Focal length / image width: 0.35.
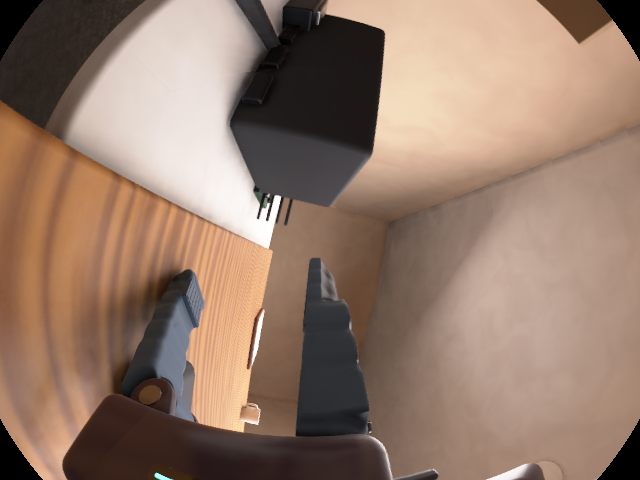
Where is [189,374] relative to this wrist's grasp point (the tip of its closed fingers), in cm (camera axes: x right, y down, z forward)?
(-10.4, 8.3, -4.9)

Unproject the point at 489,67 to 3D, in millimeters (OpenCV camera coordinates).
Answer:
(955, -972, 703)

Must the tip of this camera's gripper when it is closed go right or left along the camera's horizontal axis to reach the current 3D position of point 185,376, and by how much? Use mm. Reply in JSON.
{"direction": "left", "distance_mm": 102}

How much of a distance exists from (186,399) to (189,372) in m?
0.026

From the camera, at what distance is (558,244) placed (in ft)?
3.291

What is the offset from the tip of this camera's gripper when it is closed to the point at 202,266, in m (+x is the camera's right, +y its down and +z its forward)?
(-0.126, -0.002, 0.036)

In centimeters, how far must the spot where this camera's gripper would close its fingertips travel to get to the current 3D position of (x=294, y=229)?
428.9

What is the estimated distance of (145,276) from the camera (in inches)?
4.64

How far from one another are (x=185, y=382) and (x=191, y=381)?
15 mm

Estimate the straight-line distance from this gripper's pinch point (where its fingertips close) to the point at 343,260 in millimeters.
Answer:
4379

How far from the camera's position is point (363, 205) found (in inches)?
156.52

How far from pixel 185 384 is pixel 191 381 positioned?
15 mm

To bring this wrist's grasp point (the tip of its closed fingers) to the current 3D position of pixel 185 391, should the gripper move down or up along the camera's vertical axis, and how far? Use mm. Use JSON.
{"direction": "down", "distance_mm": 93}

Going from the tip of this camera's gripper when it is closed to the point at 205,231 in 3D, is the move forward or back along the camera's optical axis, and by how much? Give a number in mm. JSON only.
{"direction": "forward", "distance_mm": 27}

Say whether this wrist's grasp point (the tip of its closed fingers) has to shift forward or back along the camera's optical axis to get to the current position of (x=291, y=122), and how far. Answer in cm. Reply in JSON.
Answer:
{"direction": "forward", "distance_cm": 3.7}

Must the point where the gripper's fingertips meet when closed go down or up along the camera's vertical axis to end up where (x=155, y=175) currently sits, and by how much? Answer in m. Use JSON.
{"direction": "up", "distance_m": 0.080}

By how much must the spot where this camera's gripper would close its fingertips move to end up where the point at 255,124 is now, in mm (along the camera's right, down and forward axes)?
(-66, -165, 32)

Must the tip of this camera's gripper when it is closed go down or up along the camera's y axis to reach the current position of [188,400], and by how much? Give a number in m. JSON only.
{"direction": "down", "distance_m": 0.108}

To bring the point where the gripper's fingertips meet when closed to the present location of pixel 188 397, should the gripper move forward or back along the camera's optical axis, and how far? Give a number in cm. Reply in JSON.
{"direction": "back", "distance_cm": 5.7}

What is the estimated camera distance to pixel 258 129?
8.91 inches
